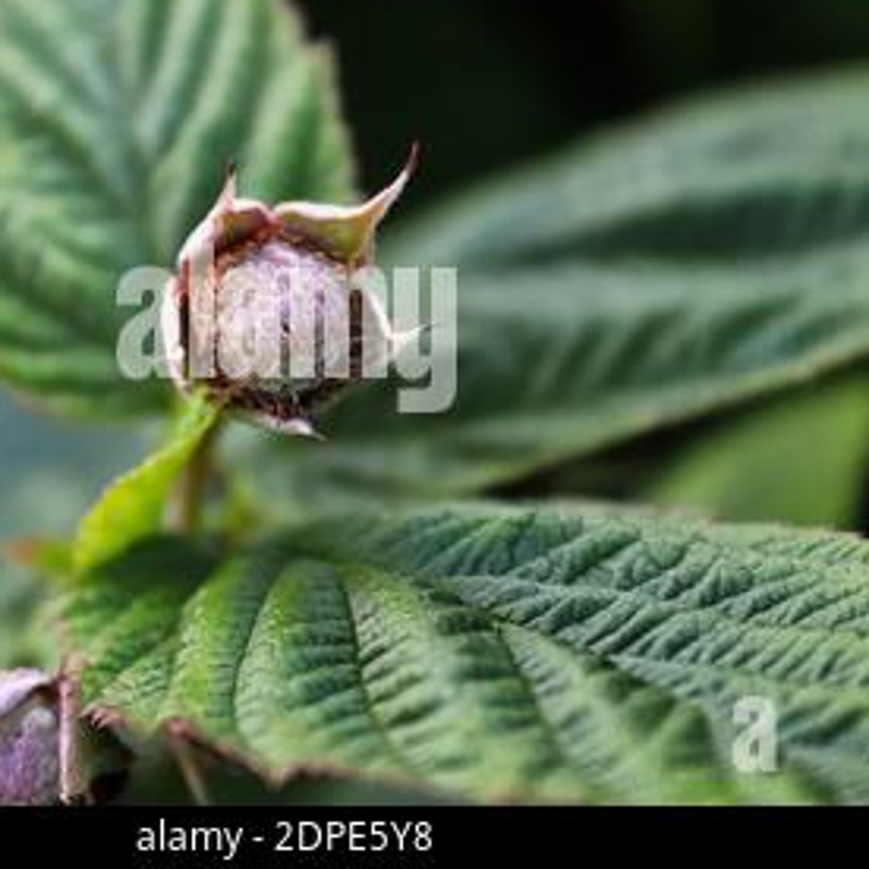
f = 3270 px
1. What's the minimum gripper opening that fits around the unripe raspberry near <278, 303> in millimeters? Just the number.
12
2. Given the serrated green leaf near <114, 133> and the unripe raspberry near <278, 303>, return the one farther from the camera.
serrated green leaf
